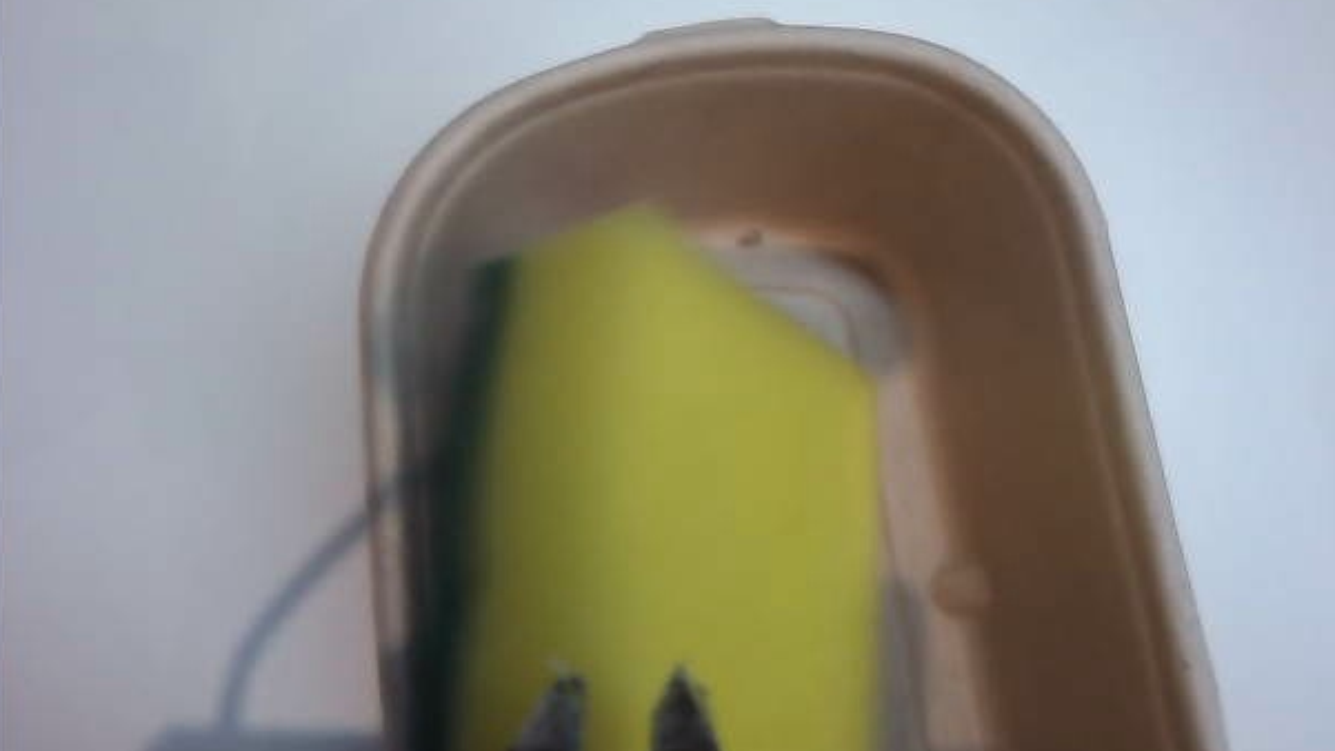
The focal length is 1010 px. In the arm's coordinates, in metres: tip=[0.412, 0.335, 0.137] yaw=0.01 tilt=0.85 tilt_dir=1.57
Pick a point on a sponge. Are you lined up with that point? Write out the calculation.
Sponge: pixel (665, 507)
Spot straight below the gripper: (643, 672)
Offset right in the picture ≈ 0.001 m
Offset up in the picture ≈ 0.021 m
Picture right, in the arm's axes = (cos(yaw), sin(yaw)) = (cos(0.01), sin(0.01)) = (1.000, 0.010)
Picture up, in the arm's axes = (-sin(yaw), cos(yaw)) = (-0.010, 1.000)
Move = offset right * picture right + offset up * picture up = 0.001 * (1.000, 0.010) + 0.021 * (-0.010, 1.000) = (0.001, 0.021) m
New position = tip + move = (0.412, 0.335) + (0.001, 0.021) = (0.413, 0.356) m
Distance to move = sqrt(0.001^2 + 0.021^2) = 0.021 m
Lined up (within 0.02 m)? 0.021 >= 0.02, so no
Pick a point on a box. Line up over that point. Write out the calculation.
Box: pixel (1058, 349)
Spot straight below the gripper: (643, 672)
Offset right in the picture ≈ 0.062 m
Offset up in the picture ≈ 0.048 m
Picture right, in the arm's axes = (cos(yaw), sin(yaw)) = (cos(0.01), sin(0.01)) = (1.000, 0.010)
Picture up, in the arm's axes = (-sin(yaw), cos(yaw)) = (-0.010, 1.000)
Move = offset right * picture right + offset up * picture up = 0.062 * (1.000, 0.010) + 0.048 * (-0.010, 1.000) = (0.062, 0.049) m
New position = tip + move = (0.412, 0.335) + (0.062, 0.049) = (0.474, 0.384) m
Distance to move = sqrt(0.062^2 + 0.049^2) = 0.079 m
Already lined up (within 0.02 m)? 0.079 >= 0.02, so no
